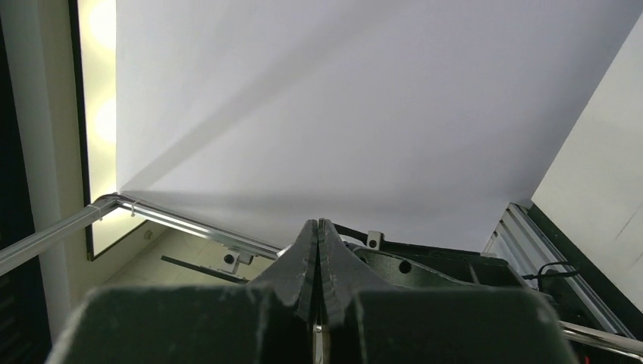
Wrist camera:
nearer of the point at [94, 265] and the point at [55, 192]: The point at [55, 192]
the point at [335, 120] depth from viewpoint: 0.7m
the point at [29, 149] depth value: 1.8m
